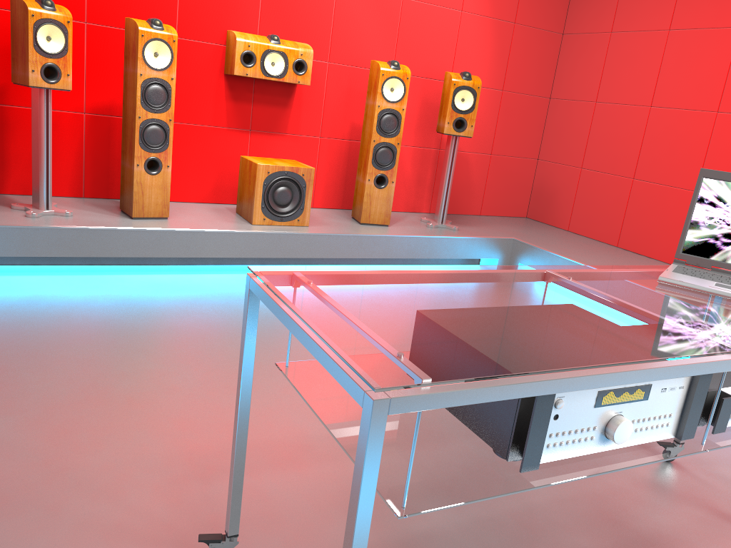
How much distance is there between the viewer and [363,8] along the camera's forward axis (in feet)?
14.0

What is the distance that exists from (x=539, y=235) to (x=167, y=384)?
10.7 ft

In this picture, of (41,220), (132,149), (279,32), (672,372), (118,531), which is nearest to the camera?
(672,372)

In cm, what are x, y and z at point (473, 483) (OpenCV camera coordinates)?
(17, 33, 99)

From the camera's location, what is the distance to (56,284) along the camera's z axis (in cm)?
303

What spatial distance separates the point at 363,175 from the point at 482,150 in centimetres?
136

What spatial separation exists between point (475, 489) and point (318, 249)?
9.37 feet

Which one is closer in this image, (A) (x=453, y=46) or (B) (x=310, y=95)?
(B) (x=310, y=95)

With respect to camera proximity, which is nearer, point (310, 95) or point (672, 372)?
point (672, 372)

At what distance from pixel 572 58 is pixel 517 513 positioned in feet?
13.7

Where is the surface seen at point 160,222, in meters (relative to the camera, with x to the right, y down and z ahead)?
(-1.12, -0.28, 3.46)

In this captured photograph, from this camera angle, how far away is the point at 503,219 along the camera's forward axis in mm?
5203

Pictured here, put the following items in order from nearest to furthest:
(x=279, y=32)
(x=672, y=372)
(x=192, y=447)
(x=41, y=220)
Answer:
(x=672, y=372) → (x=192, y=447) → (x=41, y=220) → (x=279, y=32)

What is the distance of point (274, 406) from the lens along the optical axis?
215 cm

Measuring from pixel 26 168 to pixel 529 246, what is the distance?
3.16m

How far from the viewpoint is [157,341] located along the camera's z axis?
254 centimetres

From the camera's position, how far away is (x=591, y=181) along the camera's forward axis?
15.8ft

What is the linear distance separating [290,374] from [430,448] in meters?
0.35

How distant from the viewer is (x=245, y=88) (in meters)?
4.07

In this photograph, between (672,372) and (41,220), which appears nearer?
(672,372)

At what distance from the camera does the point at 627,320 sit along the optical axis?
123cm

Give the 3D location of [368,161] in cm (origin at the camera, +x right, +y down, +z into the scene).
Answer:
(2, -72, 405)

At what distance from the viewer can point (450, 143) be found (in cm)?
433
